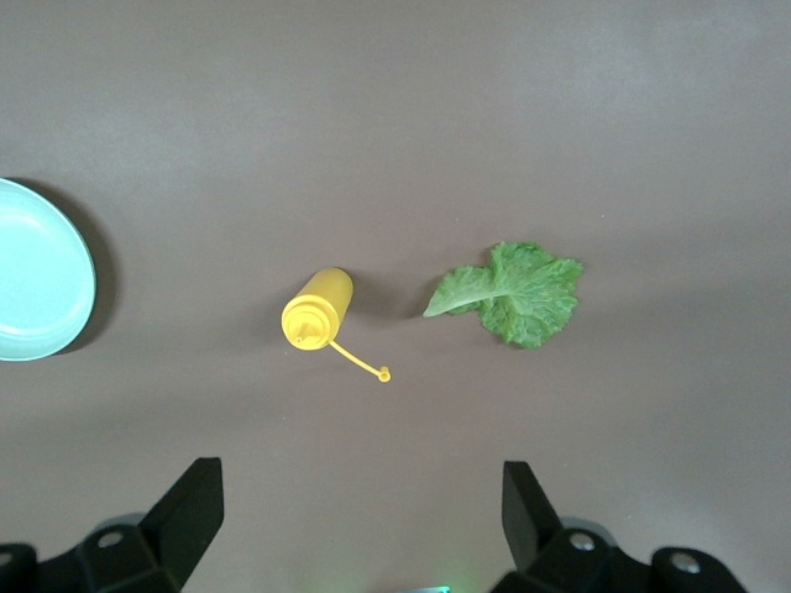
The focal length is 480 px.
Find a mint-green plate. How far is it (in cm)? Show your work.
Location: (47, 278)
Edges: (48, 201), (48, 355)
Apparent span = 355 - 201 = 154 px
Real span ≈ 16.8 cm
Depth = focal length · real span / apparent span = 480 · 16.8 / 154 = 52.4 cm
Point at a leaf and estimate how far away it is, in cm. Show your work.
Location: (523, 299)
Edges: (452, 270), (572, 309)
Apparent span = √((572 - 452)² + (309 - 270)²) = 126 px
Real span ≈ 14.0 cm
Depth = focal length · real span / apparent span = 480 · 14.0 / 126 = 53.3 cm
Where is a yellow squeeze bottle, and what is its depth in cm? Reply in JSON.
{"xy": [314, 314], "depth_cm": 38.0}
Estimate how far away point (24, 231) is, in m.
0.502
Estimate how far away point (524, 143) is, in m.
0.492
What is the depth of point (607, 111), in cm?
48.4
